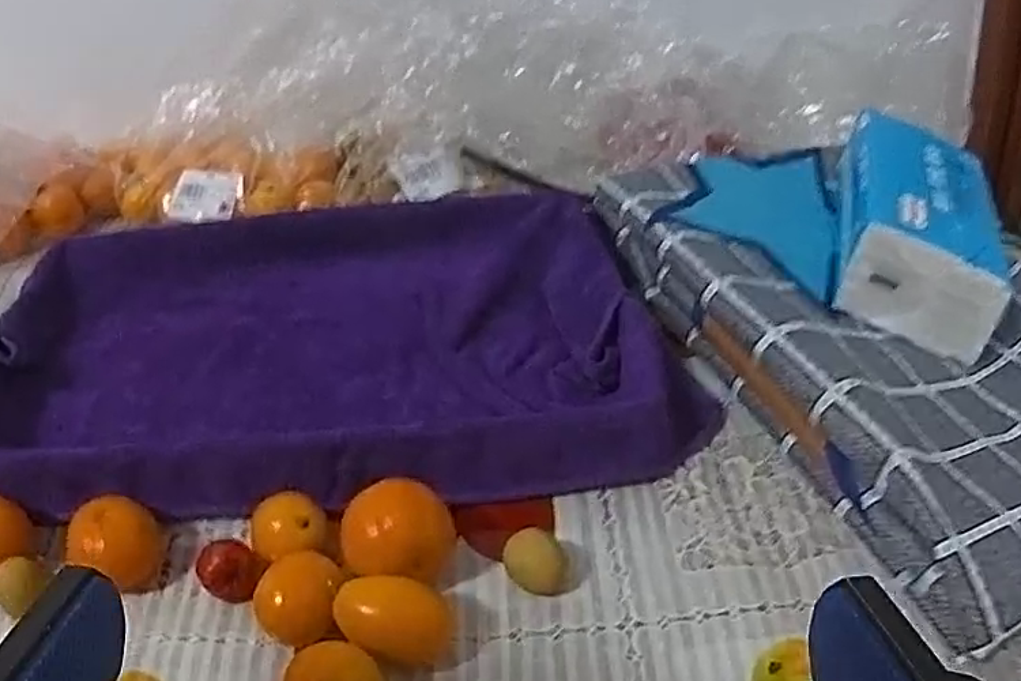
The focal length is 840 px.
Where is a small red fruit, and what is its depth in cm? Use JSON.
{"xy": [226, 567], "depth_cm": 30.5}
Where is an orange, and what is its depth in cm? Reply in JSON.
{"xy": [399, 530], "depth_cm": 29.7}
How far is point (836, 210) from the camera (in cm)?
47.9
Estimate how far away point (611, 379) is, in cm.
38.8
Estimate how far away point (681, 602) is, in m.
0.30
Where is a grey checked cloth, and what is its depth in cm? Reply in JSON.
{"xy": [1012, 474], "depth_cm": 30.6}
